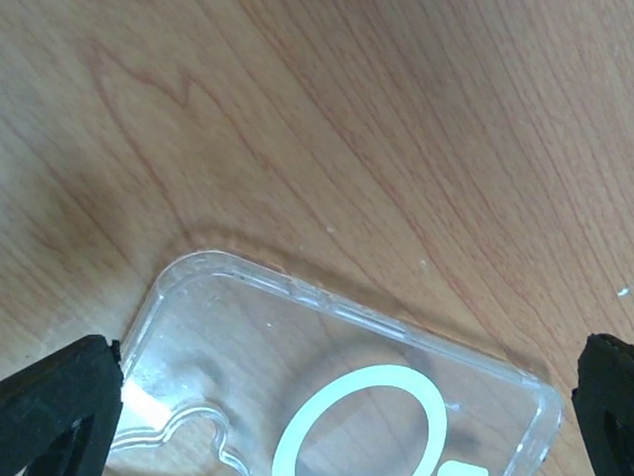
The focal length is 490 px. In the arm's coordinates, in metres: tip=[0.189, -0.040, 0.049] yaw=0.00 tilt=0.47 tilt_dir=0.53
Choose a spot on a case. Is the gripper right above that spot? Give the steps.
Case: at (263, 377)
Going straight down, the gripper lands at: (285, 287)
Gap right in the image ≈ -0.007 m
Gap up in the image ≈ -0.027 m
Image right, in the arm's axes = (cos(yaw), sin(yaw)) = (cos(0.00), sin(0.00)) = (1.000, 0.000)
Image up, in the arm's axes = (-sin(yaw), cos(yaw)) = (0.000, 1.000)
Move = gap right × image right + gap up × image up = -0.007 × (1.000, 0.000) + (-0.027) × (0.000, 1.000) = (-0.007, -0.027) m
Target = tip + move = (0.189, -0.040) + (-0.007, -0.027) = (0.182, -0.067) m
Distance to move = √((-0.007)² + (-0.027)²) = 0.028 m
Lined up (within 0.02 m)? 0.028 ≥ 0.02, so no
